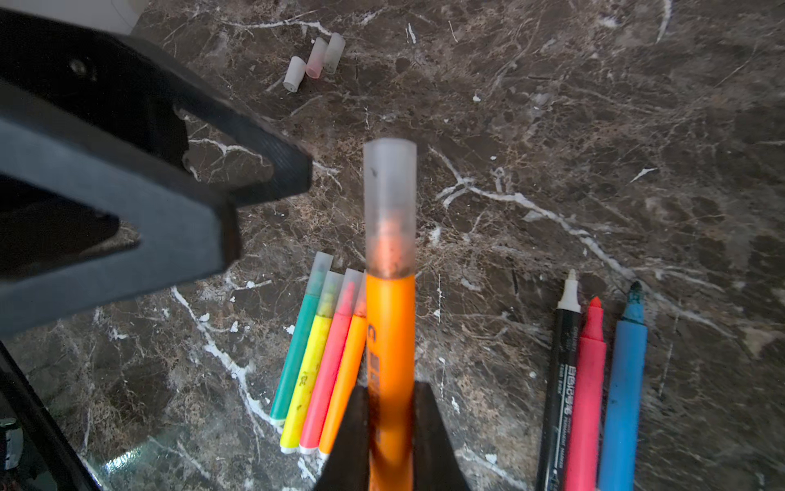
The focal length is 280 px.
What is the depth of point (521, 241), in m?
0.208
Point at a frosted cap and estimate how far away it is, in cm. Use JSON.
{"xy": [389, 203], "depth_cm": 7.5}
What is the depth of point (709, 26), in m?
0.205
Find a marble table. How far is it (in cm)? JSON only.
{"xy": [595, 127], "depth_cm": 21.2}
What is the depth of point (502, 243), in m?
0.212
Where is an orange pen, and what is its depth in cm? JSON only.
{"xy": [391, 331], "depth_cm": 7.9}
